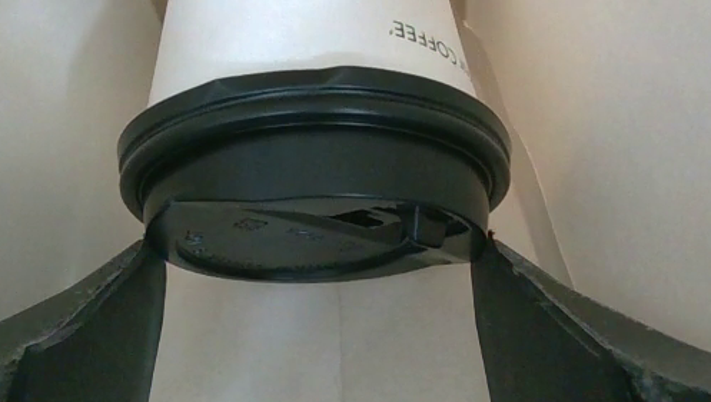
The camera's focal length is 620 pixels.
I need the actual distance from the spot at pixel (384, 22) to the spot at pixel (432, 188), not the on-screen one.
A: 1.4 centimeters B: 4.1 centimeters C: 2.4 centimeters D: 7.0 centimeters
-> B
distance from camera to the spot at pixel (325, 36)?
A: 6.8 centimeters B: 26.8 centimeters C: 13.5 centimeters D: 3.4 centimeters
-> C
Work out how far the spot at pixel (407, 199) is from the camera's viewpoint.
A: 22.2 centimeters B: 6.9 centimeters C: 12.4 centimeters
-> C
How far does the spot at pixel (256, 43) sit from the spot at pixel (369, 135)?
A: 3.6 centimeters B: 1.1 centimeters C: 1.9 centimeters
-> A
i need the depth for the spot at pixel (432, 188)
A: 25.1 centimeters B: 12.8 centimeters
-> B
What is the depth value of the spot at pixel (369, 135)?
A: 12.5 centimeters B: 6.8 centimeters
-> A
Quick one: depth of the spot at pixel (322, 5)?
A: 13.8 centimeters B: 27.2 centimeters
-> A
